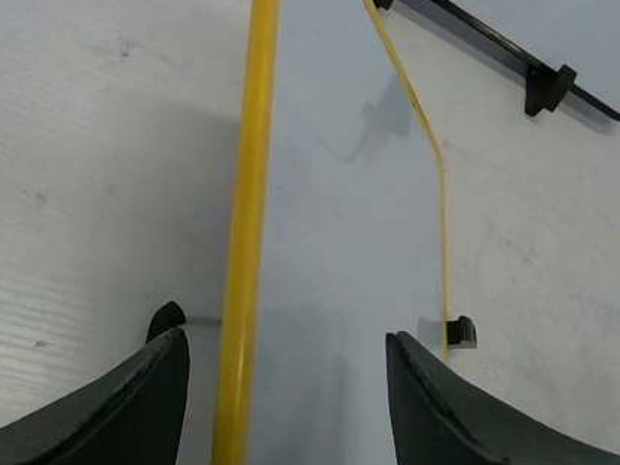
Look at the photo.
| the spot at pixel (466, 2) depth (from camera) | 38.5 centimeters |
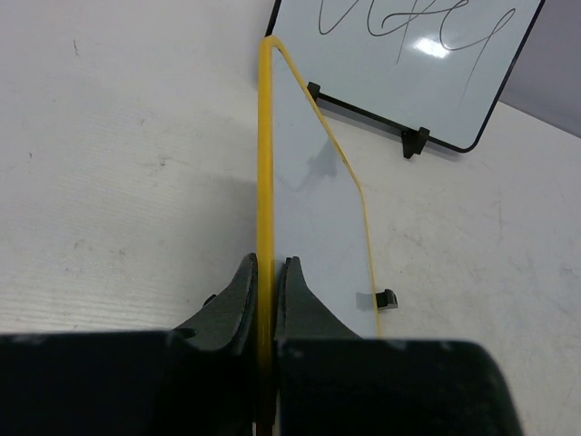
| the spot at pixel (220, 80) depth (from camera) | 37.0 centimeters |
